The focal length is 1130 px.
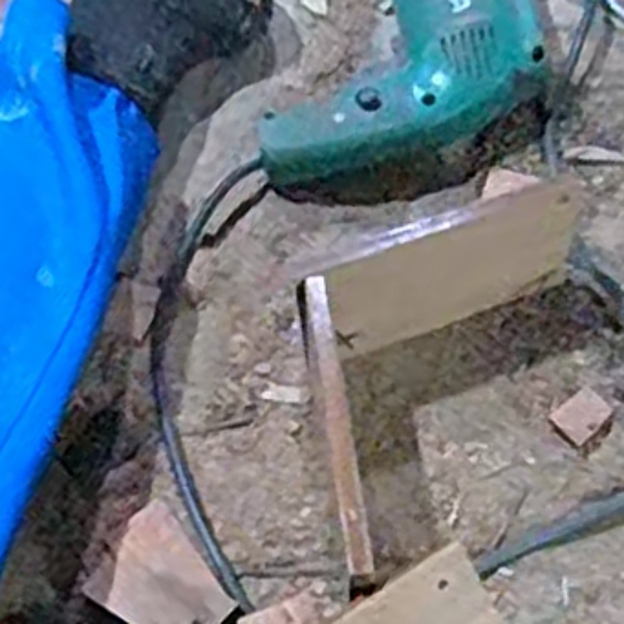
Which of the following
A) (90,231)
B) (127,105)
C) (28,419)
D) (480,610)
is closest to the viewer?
(480,610)

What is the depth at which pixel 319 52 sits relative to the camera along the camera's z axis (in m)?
0.74

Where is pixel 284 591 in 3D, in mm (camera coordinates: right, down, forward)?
(-13, 134, 535)

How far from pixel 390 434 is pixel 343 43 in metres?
0.29

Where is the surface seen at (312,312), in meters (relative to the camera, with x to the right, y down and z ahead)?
(0.000, 0.000, 0.532)

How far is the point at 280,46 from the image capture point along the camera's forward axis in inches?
29.25

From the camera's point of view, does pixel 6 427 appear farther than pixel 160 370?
No

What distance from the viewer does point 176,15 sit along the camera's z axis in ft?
2.26

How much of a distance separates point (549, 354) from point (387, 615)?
207 millimetres

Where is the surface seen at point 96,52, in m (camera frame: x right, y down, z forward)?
(-0.126, -0.151, 0.669)

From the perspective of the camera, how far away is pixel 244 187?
26.52 inches

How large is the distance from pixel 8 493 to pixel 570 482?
27.3 cm

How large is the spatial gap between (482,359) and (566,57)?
220 millimetres

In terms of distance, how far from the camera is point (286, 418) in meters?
0.59

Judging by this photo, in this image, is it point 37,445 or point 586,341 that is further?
point 586,341

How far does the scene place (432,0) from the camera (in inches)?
26.62

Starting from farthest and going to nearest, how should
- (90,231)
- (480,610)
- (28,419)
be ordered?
(90,231) > (28,419) > (480,610)

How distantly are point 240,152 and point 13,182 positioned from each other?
15.3 centimetres

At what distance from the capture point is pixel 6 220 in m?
0.58

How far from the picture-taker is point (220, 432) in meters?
0.59

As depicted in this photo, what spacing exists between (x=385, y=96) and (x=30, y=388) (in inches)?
10.74

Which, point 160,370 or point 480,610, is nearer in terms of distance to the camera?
point 480,610

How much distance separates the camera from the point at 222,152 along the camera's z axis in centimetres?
69.8
